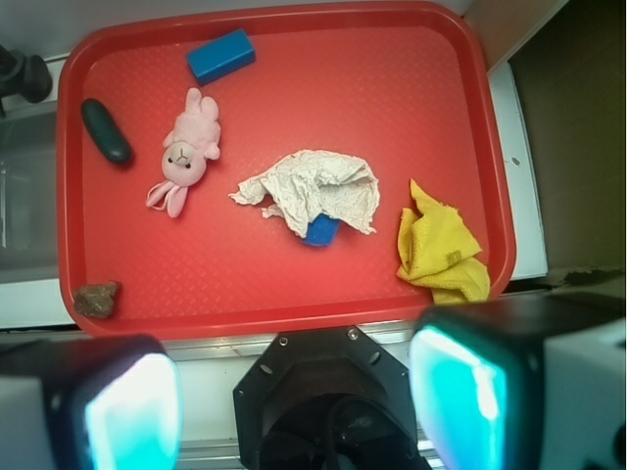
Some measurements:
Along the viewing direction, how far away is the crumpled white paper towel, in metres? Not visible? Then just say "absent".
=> 0.276 meters
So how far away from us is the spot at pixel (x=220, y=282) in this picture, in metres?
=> 0.298 meters
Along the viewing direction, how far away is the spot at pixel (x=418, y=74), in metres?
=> 0.312 meters
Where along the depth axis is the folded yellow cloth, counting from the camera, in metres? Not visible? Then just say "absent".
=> 0.282 meters
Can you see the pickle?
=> yep
